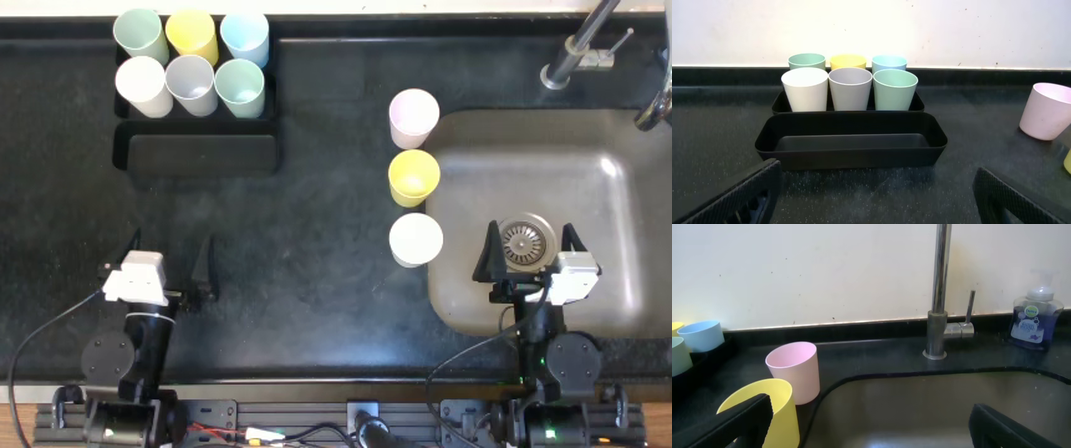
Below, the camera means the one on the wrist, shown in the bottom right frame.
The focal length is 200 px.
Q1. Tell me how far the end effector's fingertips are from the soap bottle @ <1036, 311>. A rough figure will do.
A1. around 44 cm

